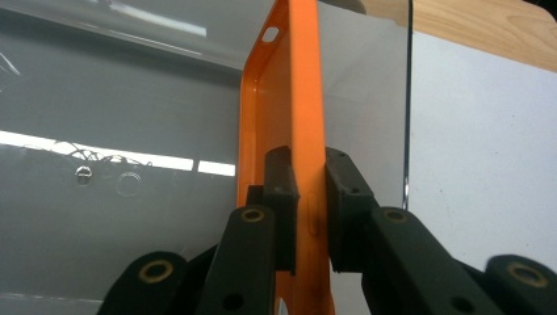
Comparing the point at 96,138 and the point at 485,135, the more distant object is the point at 485,135.
Looking through the camera, the point at 426,133 is about 20.6 centimetres away.
Comparing how far the point at 238,29 and the point at 172,193 are from the camera, the nearer is the point at 172,193.
The point at 238,29 and the point at 179,168 are 9.9 centimetres apart.
Between the point at 172,193 and the point at 485,135, the distance is 23.0 centimetres.
